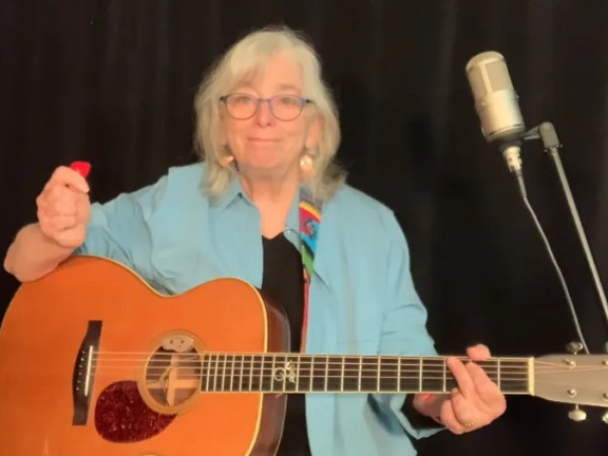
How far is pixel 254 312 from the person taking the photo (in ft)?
4.25

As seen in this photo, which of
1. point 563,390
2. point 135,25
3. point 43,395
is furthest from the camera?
point 135,25

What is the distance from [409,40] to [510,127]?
0.53 meters

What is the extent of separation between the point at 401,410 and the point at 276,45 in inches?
30.0

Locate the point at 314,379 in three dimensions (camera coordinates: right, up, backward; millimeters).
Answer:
(17, -253, -1252)

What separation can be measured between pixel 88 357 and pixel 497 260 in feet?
2.86

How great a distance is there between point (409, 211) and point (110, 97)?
30.6 inches

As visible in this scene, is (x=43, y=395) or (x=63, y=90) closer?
(x=43, y=395)

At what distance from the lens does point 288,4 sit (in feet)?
5.69

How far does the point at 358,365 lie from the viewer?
1.25m

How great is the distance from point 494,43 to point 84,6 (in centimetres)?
99

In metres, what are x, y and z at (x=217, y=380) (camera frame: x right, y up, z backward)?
(-0.14, -0.26, -1.26)

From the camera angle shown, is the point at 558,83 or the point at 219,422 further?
the point at 558,83

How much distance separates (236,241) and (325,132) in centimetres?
30

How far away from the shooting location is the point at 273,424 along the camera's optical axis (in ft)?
4.19

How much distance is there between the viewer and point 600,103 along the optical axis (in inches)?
60.8

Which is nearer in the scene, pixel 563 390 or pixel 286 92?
pixel 563 390

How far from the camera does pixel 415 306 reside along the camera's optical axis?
152cm

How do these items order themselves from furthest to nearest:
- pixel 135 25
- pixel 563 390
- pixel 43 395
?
pixel 135 25 → pixel 43 395 → pixel 563 390

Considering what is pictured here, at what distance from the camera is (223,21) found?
5.84 ft

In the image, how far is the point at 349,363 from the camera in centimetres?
125

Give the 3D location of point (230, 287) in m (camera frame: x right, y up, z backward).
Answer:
(-0.13, -0.11, -1.33)

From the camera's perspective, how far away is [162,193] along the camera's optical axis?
1549 mm
